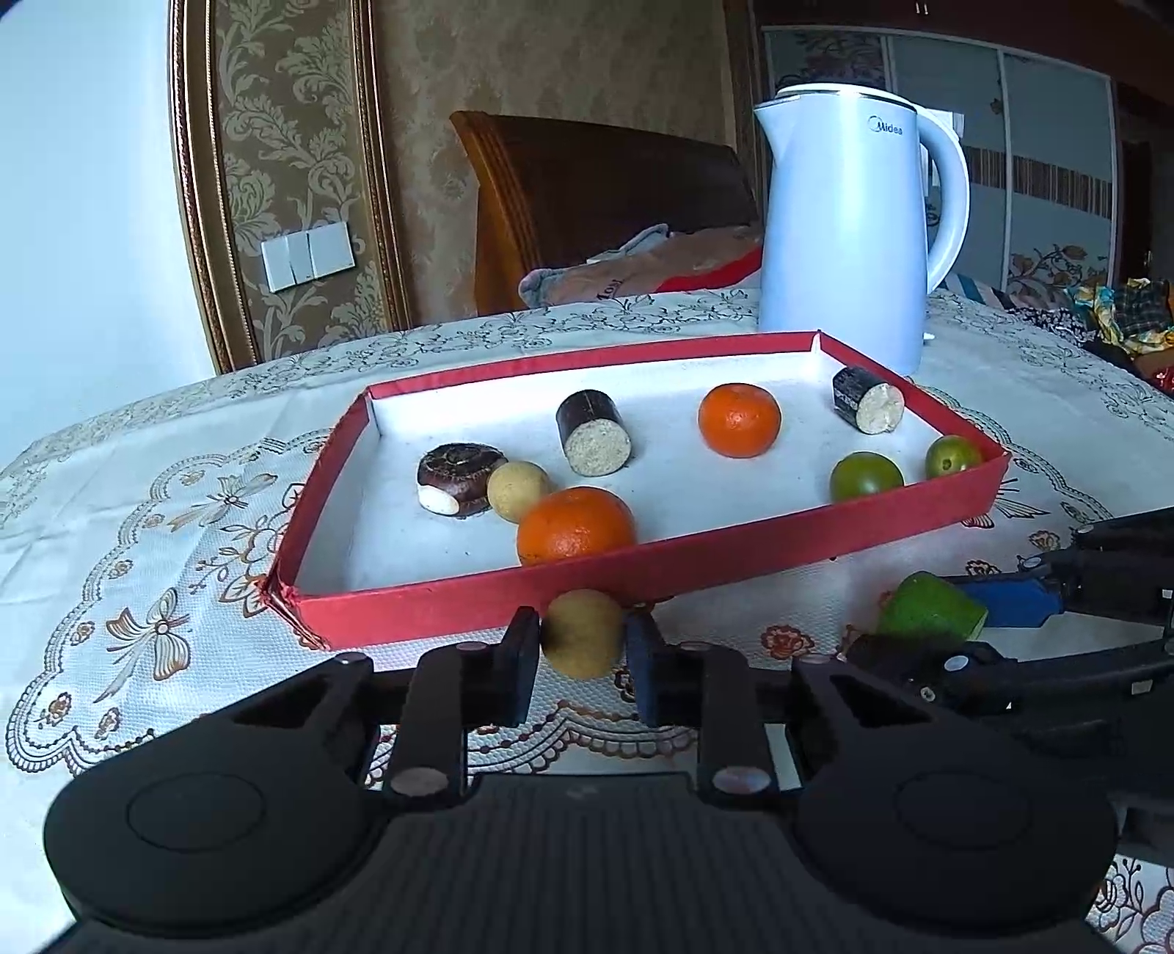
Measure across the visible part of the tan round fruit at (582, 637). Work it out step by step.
True size ≈ 2.6 cm
Edge pixels: (582, 589), (582, 680)
Apparent size = 680 − 589 = 91 px
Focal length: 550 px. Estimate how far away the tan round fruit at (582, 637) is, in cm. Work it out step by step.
Depth = focal length × true size ÷ apparent size = 550 × 2.6 ÷ 91 = 15.7 cm
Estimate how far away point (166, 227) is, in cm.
58.7
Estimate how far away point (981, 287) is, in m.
1.52
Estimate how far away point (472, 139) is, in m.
1.01
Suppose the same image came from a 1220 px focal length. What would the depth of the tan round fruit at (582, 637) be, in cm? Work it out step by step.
Depth = focal length × true size ÷ apparent size = 1220 × 2.6 ÷ 91 = 34.9 cm
